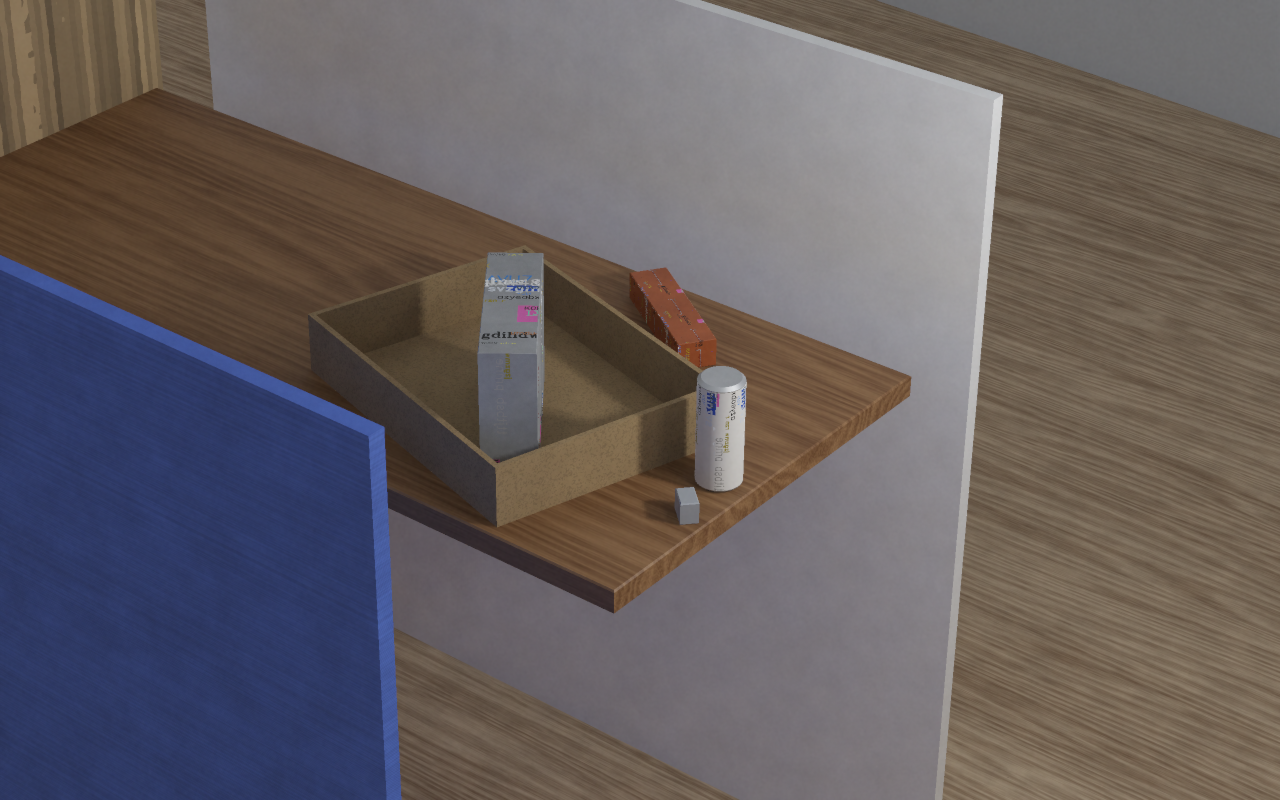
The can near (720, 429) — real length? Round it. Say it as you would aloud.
Fourteen centimetres
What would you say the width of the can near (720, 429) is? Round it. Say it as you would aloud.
Five centimetres
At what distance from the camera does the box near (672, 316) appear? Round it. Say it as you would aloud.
Three hundred twenty-three centimetres
